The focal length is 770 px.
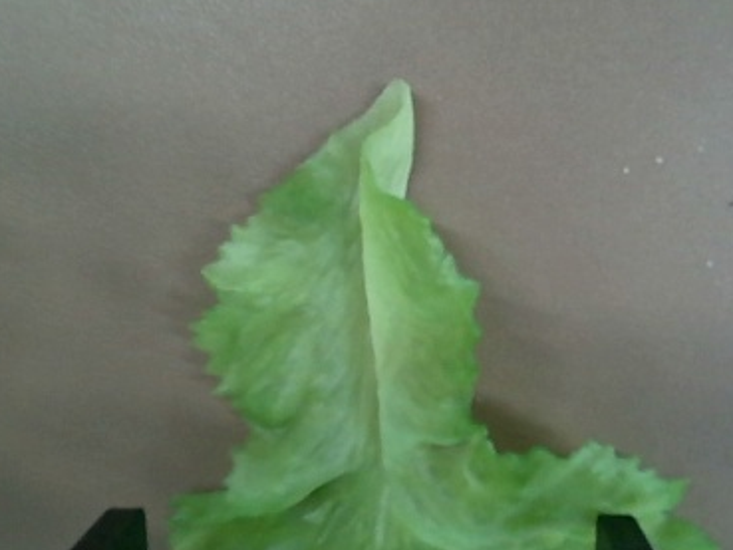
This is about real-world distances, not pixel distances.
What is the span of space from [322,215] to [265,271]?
1.7cm

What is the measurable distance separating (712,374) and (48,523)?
15.4 cm

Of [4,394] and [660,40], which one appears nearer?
[660,40]

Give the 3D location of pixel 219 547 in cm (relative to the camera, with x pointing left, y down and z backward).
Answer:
(3.0, 5.7, -16.4)

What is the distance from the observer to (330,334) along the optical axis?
16.1cm

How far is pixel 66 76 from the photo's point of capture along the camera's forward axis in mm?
166

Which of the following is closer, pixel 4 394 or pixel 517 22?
pixel 517 22

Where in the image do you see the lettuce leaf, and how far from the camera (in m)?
(366, 429), 0.161 m

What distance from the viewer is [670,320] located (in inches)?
6.46

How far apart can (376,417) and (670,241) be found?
7.3 cm

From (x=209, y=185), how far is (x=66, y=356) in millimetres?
50

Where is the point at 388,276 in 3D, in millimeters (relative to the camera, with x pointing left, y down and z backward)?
(-4, 0, -151)

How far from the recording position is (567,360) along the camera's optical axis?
167mm

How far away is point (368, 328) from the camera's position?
159 mm

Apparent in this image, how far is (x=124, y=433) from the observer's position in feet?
0.583

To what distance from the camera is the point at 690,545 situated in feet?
0.548

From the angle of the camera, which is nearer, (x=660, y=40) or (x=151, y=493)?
(x=660, y=40)

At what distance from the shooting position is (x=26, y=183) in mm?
170
